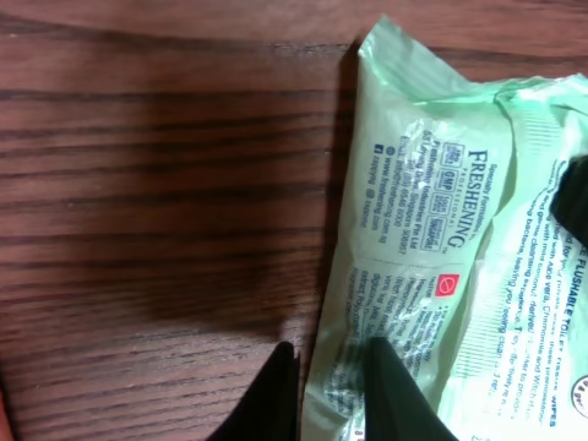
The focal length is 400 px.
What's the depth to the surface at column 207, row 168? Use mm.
89 millimeters
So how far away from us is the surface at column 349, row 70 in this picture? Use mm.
87 millimeters
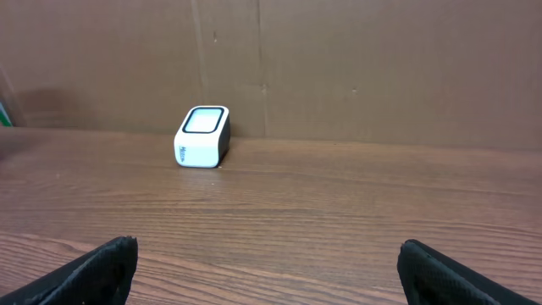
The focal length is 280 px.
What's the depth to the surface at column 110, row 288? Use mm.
82 millimeters
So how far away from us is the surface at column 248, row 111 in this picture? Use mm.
638 millimeters
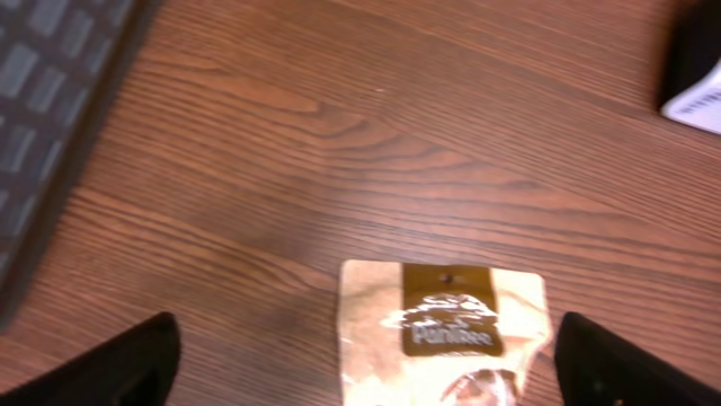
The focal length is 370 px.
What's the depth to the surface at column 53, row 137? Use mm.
217 millimeters
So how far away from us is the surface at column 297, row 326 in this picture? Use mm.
265 millimeters
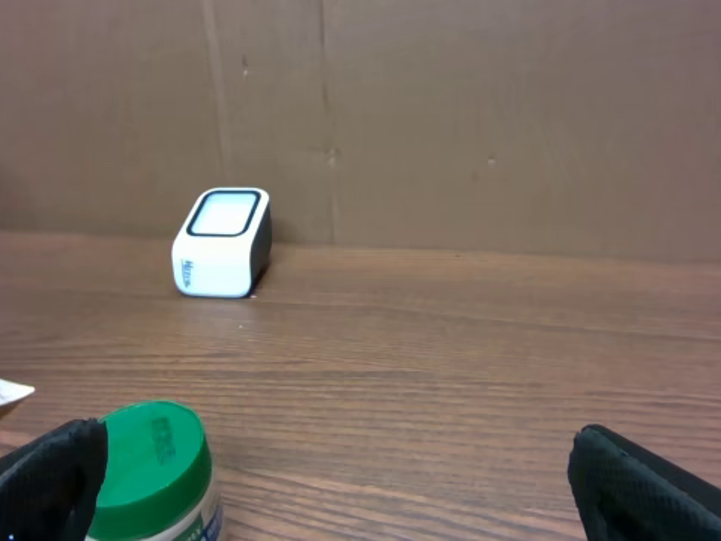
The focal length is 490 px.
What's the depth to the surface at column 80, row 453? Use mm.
86 millimeters
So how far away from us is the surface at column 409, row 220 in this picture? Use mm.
618 millimeters
